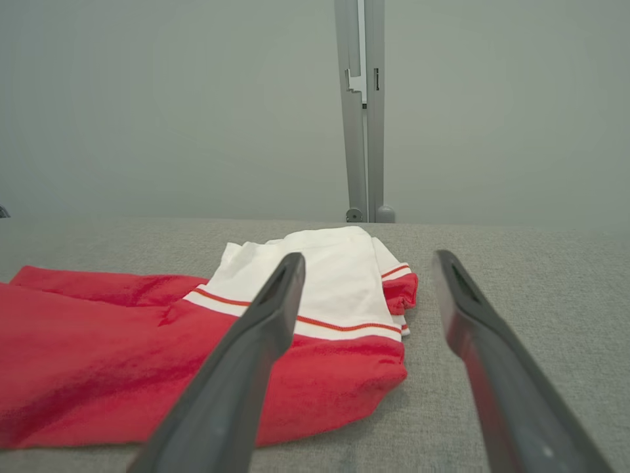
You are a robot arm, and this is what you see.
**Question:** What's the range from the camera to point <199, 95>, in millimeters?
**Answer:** approx. 645 mm

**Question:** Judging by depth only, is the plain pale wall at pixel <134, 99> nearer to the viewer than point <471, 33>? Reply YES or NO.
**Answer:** NO

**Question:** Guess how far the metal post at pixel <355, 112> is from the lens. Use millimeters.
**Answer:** approx. 590 mm

